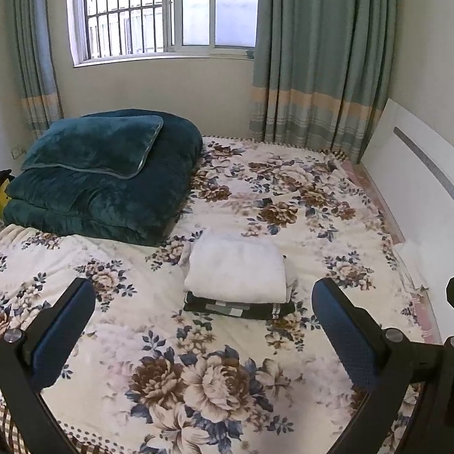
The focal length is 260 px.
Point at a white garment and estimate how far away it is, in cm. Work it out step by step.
Position in the image: (230, 267)
Endpoints: (189, 260), (285, 277)
Span in the image = sqrt((285 - 189)**2 + (277 - 260)**2) = 97 px
Actual span ~ 24.6 cm
Distance from the camera = focal length * actual span / span in the image = 260 * 24.6 / 97 = 65.9 cm
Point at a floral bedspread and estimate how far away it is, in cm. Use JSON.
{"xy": [163, 385], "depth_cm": 51.7}
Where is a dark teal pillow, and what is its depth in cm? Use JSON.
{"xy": [114, 146], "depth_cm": 103.7}
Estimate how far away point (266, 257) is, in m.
0.665
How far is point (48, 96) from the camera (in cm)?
163.1
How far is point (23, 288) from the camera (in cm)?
69.7
